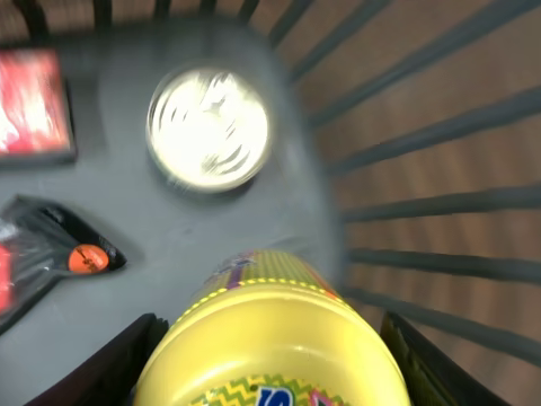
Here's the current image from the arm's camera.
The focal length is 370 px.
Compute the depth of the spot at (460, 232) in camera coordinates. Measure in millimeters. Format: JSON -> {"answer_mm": 176}
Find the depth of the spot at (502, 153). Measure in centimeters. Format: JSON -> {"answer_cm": 14.9}
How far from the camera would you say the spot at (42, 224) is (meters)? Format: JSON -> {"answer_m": 0.197}
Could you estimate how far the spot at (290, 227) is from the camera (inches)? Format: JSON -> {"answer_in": 10.6}
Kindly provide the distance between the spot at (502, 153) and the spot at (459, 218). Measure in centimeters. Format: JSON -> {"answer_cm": 3.8}
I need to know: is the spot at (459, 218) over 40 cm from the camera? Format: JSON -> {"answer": false}
